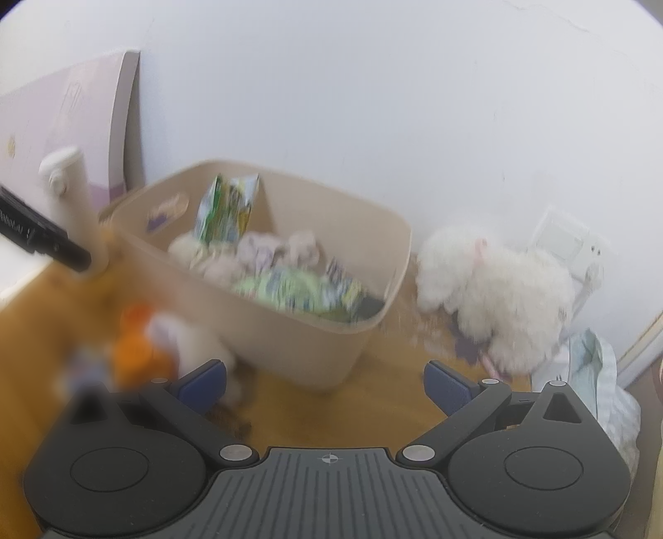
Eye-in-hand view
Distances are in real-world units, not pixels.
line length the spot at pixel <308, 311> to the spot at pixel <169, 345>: 11.8 centimetres
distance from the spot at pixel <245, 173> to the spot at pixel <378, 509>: 32.3 centimetres
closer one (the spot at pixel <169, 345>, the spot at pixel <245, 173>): the spot at pixel <169, 345>
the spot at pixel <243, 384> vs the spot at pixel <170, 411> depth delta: 15.0 centimetres
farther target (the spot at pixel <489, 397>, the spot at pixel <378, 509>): the spot at pixel <489, 397>
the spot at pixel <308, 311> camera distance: 20.1 centimetres
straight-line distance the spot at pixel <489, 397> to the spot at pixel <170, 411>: 10.5 centimetres
